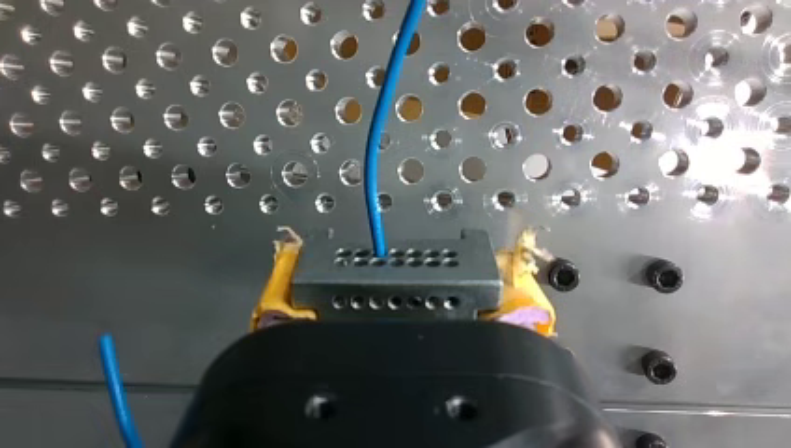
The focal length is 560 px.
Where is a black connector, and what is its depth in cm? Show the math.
Pixel: (661, 370)
Edges: (659, 351), (659, 383)
Span in the image = 383 - 351 = 32 px
Physical span: about 1.1 cm
Depth = focal length * physical span / span in the image = 560 * 1.1 / 32 = 19.2 cm
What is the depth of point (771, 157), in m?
0.17
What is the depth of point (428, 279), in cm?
11.6
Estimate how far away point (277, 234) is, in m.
0.20
